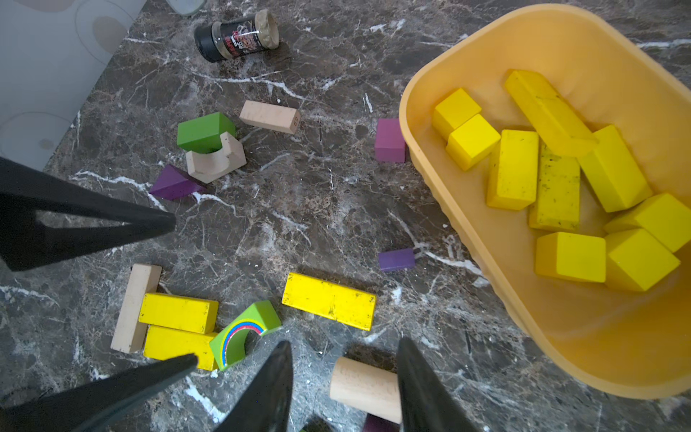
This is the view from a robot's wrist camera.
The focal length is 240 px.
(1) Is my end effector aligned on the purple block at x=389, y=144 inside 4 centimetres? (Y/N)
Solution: N.
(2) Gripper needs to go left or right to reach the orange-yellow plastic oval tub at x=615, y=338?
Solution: Right.
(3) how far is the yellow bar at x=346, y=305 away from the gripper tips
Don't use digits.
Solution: Thirteen centimetres.
